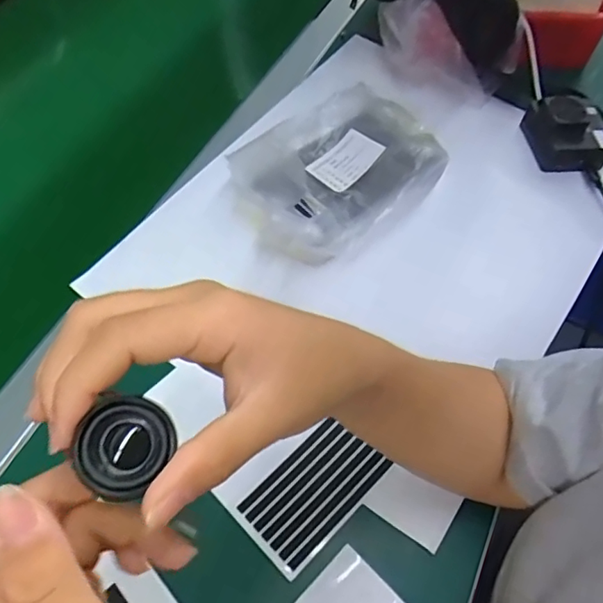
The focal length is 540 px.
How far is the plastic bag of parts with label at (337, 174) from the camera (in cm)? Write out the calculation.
Edges: (259, 239), (431, 134)
Real size ≈ 19.9 cm
Size in pixels = √((431 − 259)² + (239 − 134)²) = 202 px
Depth = focal length × real size ÷ size in pixels = 540 × 19.9 ÷ 202 = 53.2 cm
